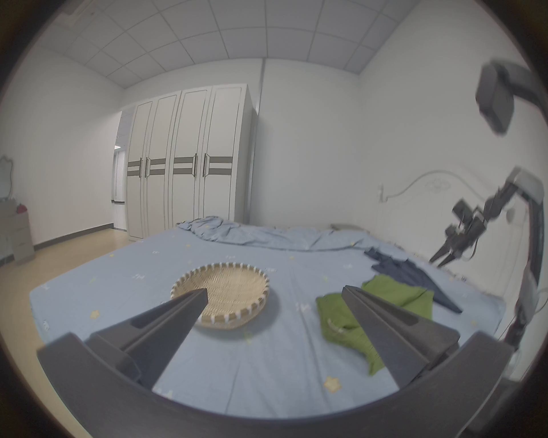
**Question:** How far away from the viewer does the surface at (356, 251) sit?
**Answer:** 36.8 inches

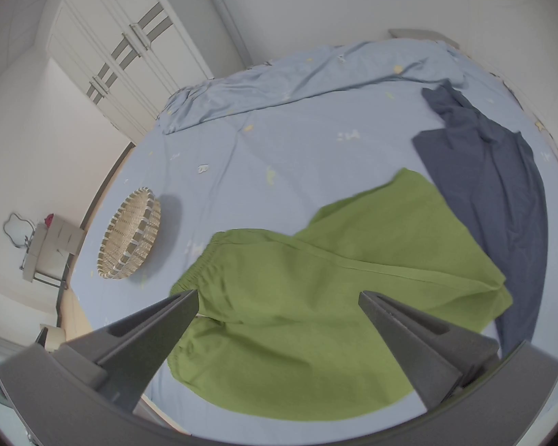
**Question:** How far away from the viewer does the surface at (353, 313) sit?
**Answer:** 7.3 inches

